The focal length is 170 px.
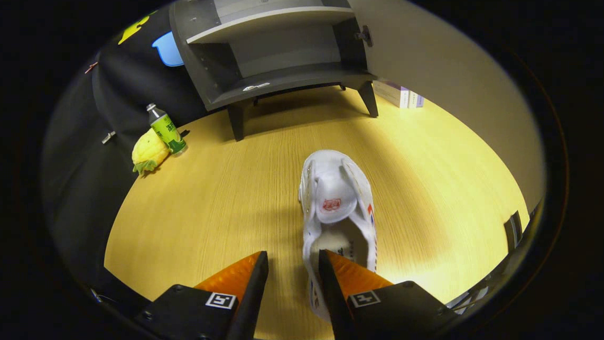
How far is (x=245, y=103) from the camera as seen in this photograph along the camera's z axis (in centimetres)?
36.5

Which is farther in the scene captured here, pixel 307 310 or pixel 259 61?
pixel 259 61

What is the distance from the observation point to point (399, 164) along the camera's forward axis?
25.2cm

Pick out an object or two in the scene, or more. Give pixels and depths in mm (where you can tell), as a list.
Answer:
- grey shoe cabinet (274, 48)
- yellow wooden tabletop (226, 206): 243 mm

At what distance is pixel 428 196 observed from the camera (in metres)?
0.195

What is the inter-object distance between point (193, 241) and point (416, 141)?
0.445m

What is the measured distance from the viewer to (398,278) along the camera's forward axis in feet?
0.410

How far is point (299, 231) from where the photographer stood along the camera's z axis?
19.4 cm

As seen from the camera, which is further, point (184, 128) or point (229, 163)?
point (184, 128)

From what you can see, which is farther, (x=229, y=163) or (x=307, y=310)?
(x=229, y=163)

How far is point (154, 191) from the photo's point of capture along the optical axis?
0.994 ft

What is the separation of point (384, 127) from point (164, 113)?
54.7cm

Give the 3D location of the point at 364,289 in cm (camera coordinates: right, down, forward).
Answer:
(3.8, 7.7, 7.1)

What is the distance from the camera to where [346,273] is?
94 millimetres

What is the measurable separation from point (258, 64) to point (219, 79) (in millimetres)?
184

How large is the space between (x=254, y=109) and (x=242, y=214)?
1.459 ft

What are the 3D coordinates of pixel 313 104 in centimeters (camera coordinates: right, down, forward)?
(3.4, -22.1, 47.9)

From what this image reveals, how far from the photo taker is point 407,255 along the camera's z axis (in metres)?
0.144
